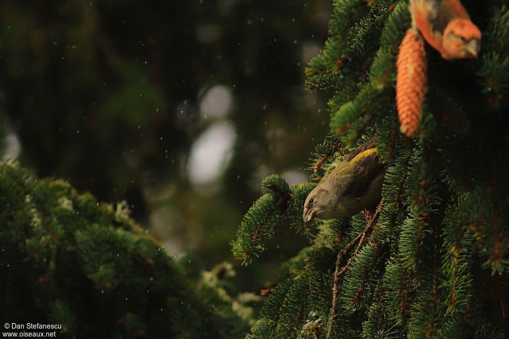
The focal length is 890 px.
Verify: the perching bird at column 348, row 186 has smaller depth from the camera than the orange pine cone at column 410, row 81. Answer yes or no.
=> No.
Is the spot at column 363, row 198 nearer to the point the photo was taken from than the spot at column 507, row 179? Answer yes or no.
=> No.
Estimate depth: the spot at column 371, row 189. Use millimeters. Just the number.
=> 1044
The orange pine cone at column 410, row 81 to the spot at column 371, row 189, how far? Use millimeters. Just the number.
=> 249
